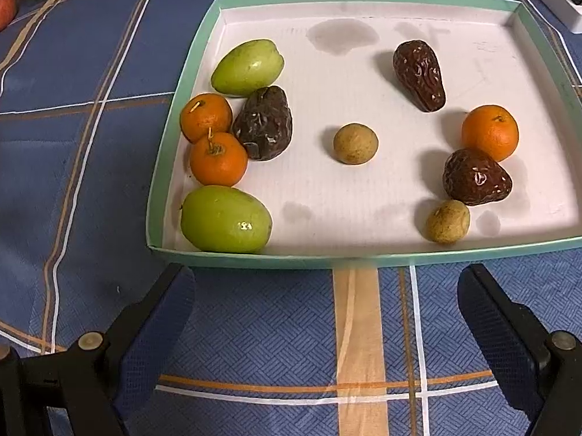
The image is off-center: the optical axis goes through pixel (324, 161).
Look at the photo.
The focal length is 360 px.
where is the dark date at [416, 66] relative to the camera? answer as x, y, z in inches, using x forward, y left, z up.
(9.2, -2.6, 2.8)

